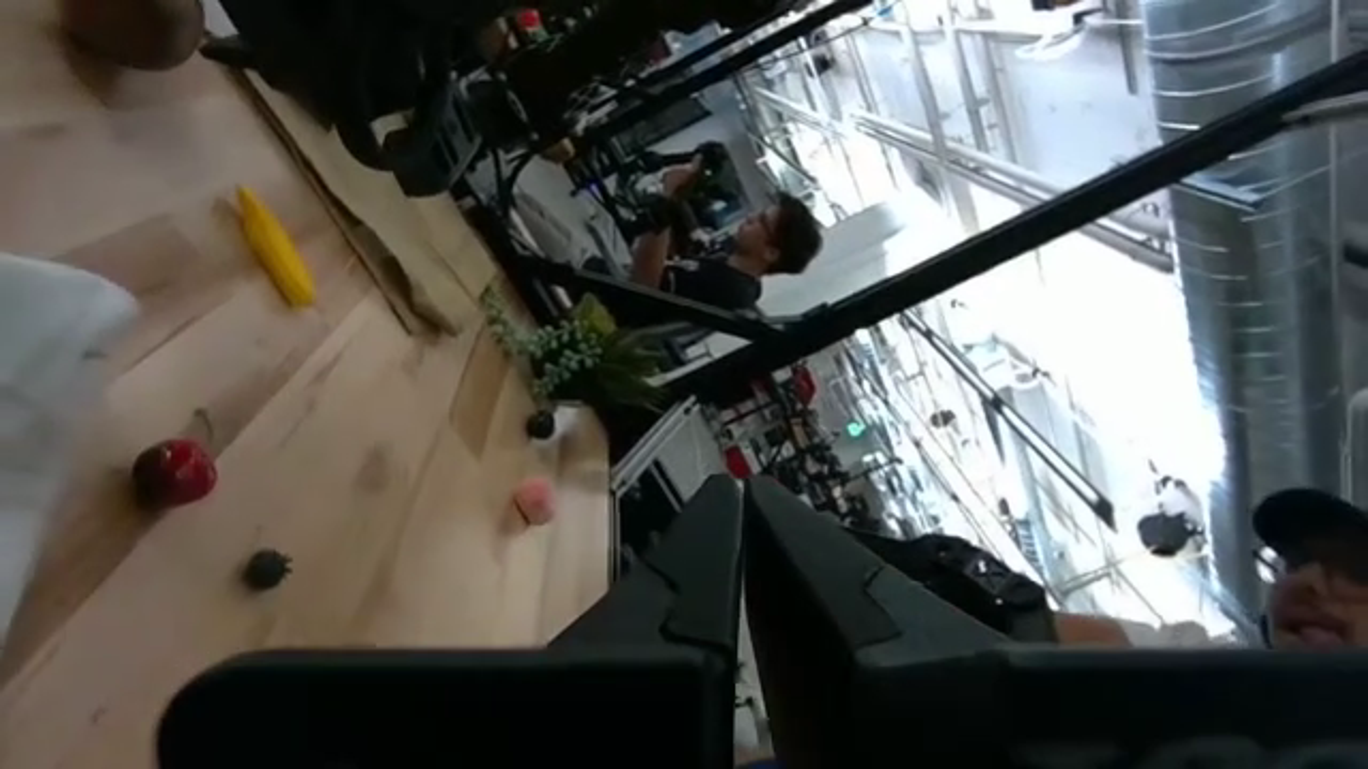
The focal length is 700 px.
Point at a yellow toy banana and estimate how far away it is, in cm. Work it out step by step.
Pixel: (268, 238)
Edges: (237, 188), (309, 305)
Span in pixels = sqrt((309 - 237)^2 + (305 - 188)^2) = 137 px
Actual span: about 6.7 cm
Distance = focal length * actual span / span in pixels = 700 * 6.7 / 137 = 34.2 cm
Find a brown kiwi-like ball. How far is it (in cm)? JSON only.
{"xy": [135, 41], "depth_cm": 30.6}
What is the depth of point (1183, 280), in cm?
250.9
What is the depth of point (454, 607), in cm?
38.0
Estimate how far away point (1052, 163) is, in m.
3.608
